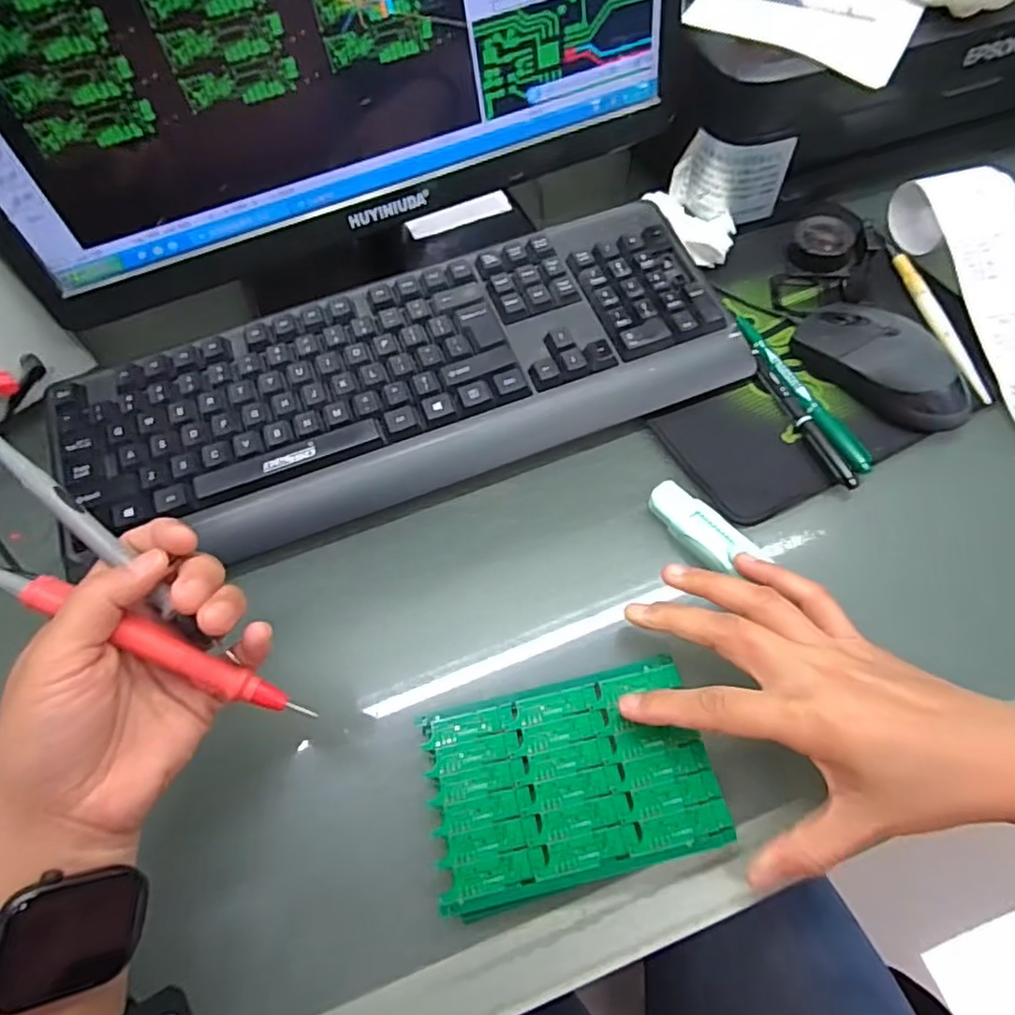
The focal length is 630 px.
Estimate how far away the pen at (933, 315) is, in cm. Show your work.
Edge pixels: (890, 244), (989, 405)
True size across the view ≈ 13.1 cm
Apparent size = √((989 - 890)² + (405 - 244)²) = 189 px
Depth = focal length × true size / apparent size = 630 × 13.1 / 189 = 43.7 cm
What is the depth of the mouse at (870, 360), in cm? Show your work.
Edge pixels: (806, 315), (969, 419)
True size across the view ≈ 12.3 cm
Apparent size = √((969 - 806)² + (419 - 315)²) = 193 px
Depth = focal length × true size / apparent size = 630 × 12.3 / 193 = 40.2 cm
